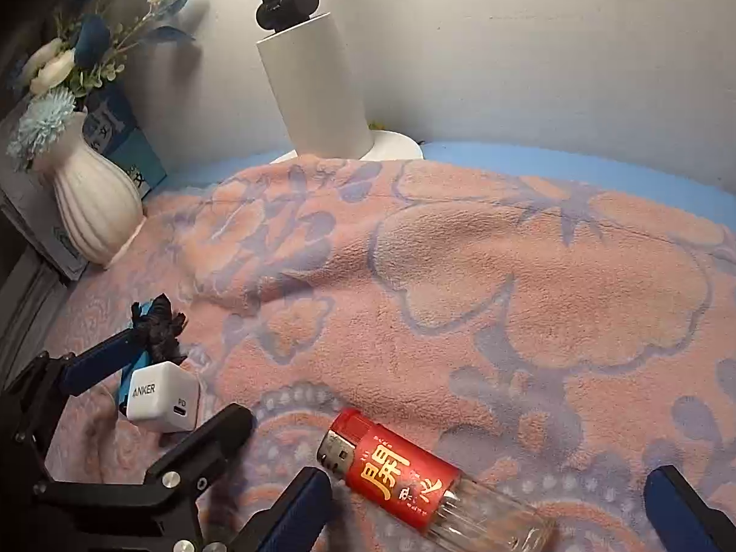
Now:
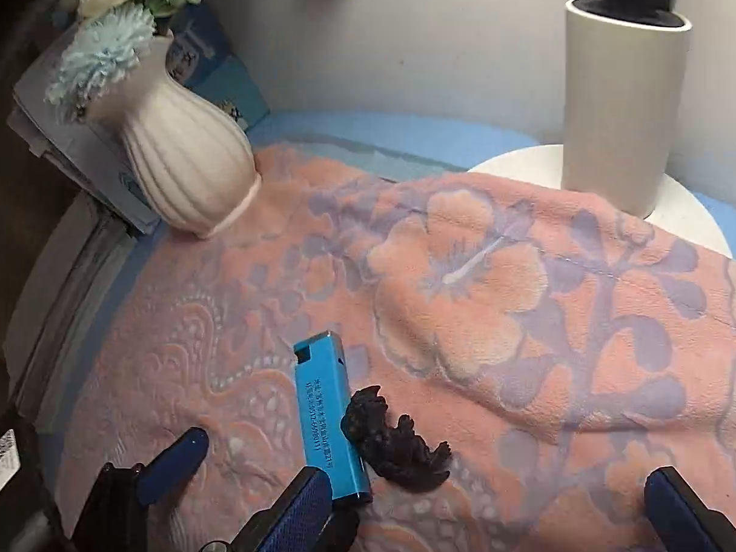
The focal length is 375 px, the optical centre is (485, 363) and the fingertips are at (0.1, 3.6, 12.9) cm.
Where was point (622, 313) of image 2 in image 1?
[303, 215]
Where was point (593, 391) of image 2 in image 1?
[267, 264]
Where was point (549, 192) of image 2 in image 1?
[279, 165]
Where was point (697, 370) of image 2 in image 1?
[348, 230]
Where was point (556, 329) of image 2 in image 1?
[260, 240]
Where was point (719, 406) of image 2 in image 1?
[361, 247]
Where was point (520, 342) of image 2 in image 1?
[236, 254]
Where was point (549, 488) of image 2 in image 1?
[240, 341]
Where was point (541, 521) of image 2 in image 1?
[225, 365]
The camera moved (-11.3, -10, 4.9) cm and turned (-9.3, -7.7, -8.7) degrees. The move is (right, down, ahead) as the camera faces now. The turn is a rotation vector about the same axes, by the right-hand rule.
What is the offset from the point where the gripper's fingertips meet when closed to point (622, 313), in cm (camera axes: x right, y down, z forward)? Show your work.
In image 1: (303, 215)
Lens distortion: too large to triangulate
Depth by eye ≈ 12.6 cm
Right of the camera ≈ 4.9 cm
Down from the camera ≈ -1.8 cm
Offset = (right, down, depth) − fingertips = (4.9, -1.8, 12.6) − (0.1, 3.6, 12.9) = (4.8, -5.4, -0.3) cm
Would closing now pinch that exact spot? no
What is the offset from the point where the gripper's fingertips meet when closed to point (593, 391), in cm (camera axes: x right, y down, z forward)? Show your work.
In image 1: (267, 264)
Lens distortion: too large to triangulate
Depth by eye ≈ 11.9 cm
Right of the camera ≈ 3.6 cm
Down from the camera ≈ 0.9 cm
Offset = (right, down, depth) − fingertips = (3.6, 0.9, 11.9) − (0.1, 3.6, 12.9) = (3.5, -2.7, -1.0) cm
Would closing now pinch that exact spot? no
